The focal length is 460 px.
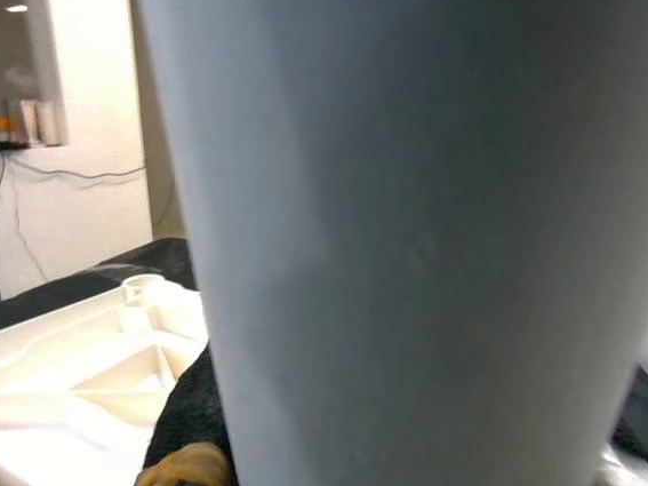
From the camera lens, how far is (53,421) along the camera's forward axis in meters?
0.332

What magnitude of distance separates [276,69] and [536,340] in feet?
0.130

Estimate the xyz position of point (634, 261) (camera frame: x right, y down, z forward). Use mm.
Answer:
(34, 2, 51)

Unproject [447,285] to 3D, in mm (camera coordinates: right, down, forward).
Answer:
(13, 4, 47)

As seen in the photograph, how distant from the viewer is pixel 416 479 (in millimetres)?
59

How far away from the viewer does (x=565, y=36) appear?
0.039 m

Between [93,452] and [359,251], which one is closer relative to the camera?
[359,251]

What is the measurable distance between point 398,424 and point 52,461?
1.048 ft

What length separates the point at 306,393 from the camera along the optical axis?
0.056 metres

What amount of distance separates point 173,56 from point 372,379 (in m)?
0.041

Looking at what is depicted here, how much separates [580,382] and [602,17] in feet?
0.134

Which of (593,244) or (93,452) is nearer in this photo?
(593,244)

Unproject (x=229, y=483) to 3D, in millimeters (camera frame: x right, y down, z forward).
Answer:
(-13, 33, 64)

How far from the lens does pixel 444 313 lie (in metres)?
0.049

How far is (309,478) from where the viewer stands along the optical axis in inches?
2.39

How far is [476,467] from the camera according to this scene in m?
0.058

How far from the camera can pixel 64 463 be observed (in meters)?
0.290

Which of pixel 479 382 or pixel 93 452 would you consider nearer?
pixel 479 382

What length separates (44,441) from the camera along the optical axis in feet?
1.008

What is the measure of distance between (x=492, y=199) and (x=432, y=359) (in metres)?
0.019
